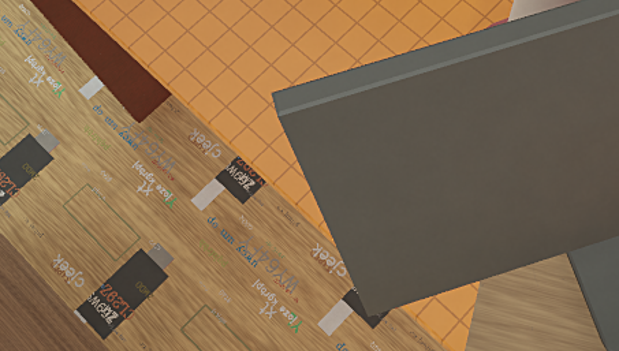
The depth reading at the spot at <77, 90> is 1815 mm.
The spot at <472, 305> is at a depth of 712 mm.
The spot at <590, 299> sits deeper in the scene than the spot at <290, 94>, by 449 mm.
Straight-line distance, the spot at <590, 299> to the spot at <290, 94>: 528 mm.
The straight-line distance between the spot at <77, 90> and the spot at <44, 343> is 687 mm.
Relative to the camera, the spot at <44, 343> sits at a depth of 1290 mm.
